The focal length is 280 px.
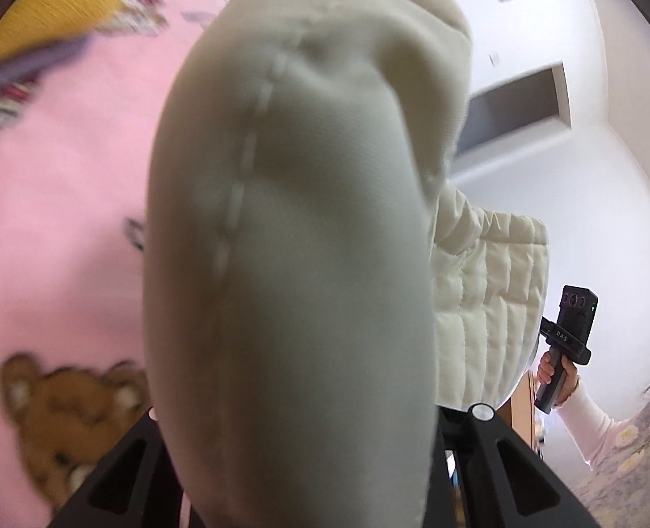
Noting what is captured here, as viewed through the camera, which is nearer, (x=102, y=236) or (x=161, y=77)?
(x=102, y=236)

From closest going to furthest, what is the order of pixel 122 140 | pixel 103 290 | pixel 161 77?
pixel 103 290, pixel 122 140, pixel 161 77

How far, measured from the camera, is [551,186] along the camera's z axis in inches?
70.48

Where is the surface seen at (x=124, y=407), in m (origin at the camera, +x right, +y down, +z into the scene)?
(-0.127, 0.089, 0.122)

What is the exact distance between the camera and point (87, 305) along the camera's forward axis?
125 mm

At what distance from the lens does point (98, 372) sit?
116 millimetres

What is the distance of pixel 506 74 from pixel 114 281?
247.0 cm

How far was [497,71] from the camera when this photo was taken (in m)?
1.382

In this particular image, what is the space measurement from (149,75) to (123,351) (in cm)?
28.2

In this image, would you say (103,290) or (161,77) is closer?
(103,290)

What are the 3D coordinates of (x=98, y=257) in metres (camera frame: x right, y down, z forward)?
(-0.153, -0.006, 0.140)

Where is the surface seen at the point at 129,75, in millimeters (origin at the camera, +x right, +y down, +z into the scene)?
(-204, -202, 182)

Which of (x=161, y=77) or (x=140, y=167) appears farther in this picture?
(x=161, y=77)

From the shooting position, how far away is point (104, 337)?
128 mm

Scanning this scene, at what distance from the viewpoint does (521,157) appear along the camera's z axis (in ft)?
6.764

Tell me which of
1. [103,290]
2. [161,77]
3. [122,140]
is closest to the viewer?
[103,290]

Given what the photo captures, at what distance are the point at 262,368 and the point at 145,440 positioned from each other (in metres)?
0.046

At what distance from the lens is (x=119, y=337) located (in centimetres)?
13.6

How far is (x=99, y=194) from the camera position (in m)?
0.150

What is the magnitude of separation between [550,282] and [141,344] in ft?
7.887

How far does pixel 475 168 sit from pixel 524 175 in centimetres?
51.2

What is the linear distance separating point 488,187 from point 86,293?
284.4cm

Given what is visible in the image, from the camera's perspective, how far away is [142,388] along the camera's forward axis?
0.136 m
